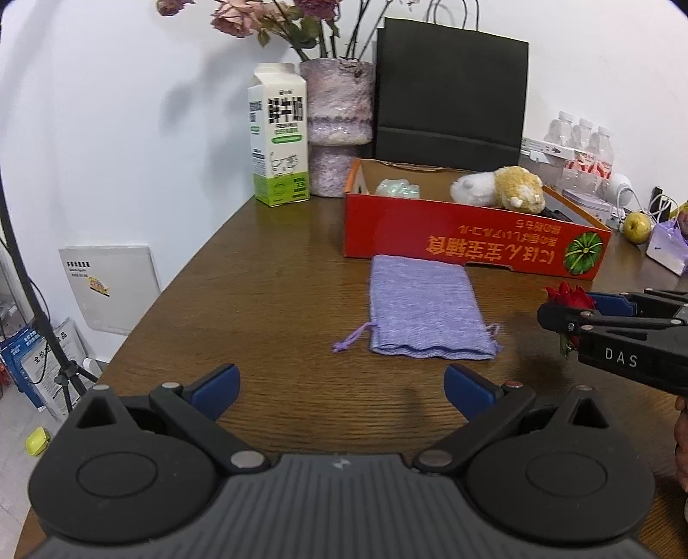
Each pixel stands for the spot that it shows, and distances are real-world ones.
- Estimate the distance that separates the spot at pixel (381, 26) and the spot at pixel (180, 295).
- 58cm.
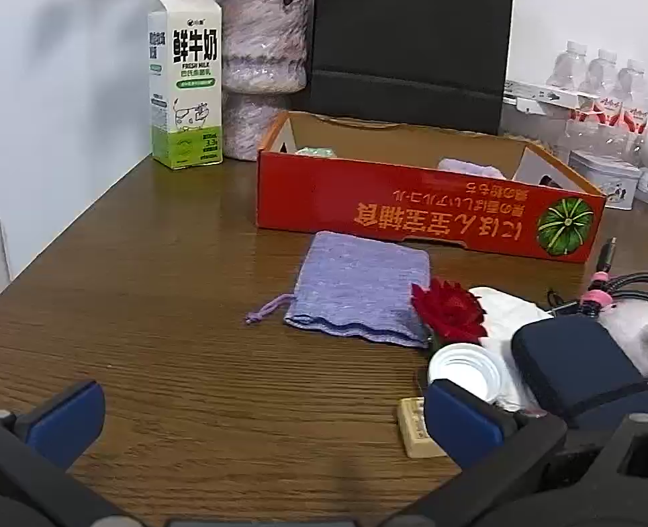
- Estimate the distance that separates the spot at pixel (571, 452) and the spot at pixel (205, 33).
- 59cm.
